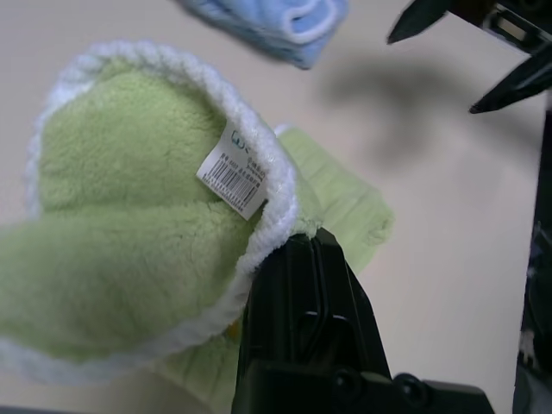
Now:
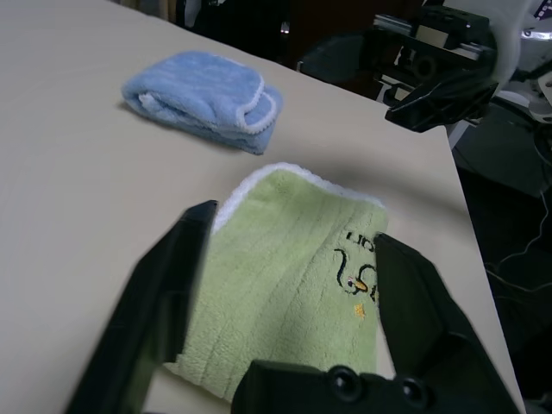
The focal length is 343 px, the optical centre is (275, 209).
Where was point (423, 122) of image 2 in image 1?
moved
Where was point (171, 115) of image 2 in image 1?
[215, 10]
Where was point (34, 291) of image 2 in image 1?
hidden
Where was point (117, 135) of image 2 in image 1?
[157, 27]
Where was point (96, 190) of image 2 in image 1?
hidden
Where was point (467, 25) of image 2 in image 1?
out of view
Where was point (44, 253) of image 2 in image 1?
hidden
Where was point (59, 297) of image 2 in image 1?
hidden
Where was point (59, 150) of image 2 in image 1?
[96, 36]
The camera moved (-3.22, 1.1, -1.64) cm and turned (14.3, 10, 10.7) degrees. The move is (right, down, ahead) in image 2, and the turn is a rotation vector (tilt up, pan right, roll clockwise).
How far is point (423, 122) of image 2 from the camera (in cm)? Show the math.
In image 1: it moved, so can't triangulate
Depth ≈ 21.1 cm
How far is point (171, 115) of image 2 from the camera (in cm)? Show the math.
In image 1: (215, 10)
Lens distortion: small
Without the rotation = (215, 10) rotated by (-14.3, -10, -10.7) degrees = (133, 123)
Disparity in x = 133 - 171 = -38 px
Pixels from centre = 133 - 275 = -142 px
Depth = (focal length × move right - pixels from centre × move ahead) / disparity = (343 × (-3.22) - (-142) × (-1.64)) / (-38) = (-1104.46 - 232.88) / (-38) = -1337.34 / (-38) = 35.2 cm
